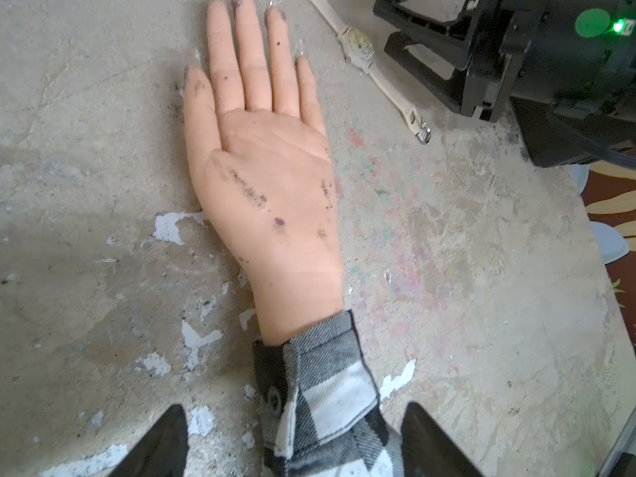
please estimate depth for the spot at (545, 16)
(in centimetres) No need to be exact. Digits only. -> 19
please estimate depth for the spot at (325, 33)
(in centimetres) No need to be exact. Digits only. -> 27
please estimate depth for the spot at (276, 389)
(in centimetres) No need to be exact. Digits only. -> 15
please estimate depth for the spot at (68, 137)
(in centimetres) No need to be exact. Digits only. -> 15
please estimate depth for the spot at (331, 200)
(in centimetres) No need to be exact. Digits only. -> 18
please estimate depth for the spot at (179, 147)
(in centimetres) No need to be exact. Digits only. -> 18
